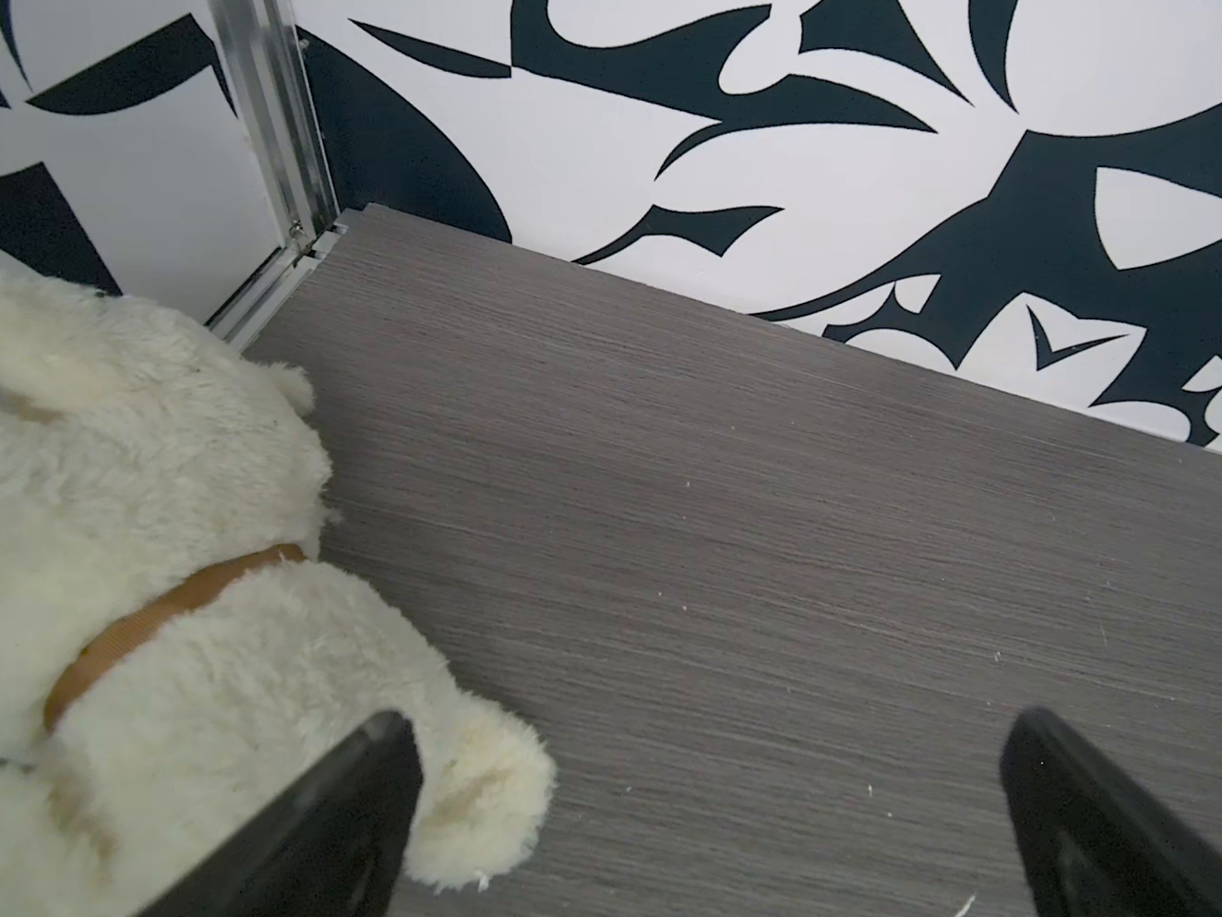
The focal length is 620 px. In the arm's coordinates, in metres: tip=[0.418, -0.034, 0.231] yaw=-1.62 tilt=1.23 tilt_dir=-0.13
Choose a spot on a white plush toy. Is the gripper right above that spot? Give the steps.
White plush toy: pixel (46, 519)
Going straight down, the gripper lands at: (575, 916)
Gap right in the picture ≈ -0.182 m
Gap up in the picture ≈ 0.077 m
Picture right, in the arm's axes = (cos(yaw), sin(yaw)) = (cos(-1.62), sin(-1.62)) = (-0.049, -0.999)
Picture up, in the arm's axes = (-sin(yaw), cos(yaw)) = (0.999, -0.049)
Move = gap right × picture right + gap up × picture up = -0.182 × (-0.049, -0.999) + 0.077 × (0.999, -0.049) = (0.086, 0.178) m
Target = tip + move = (0.418, -0.034) + (0.086, 0.178) = (0.504, 0.144) m
Distance to move = √(0.086² + 0.178²) = 0.198 m
Lined up (within 0.02 m)? 0.198 ≥ 0.02, so no
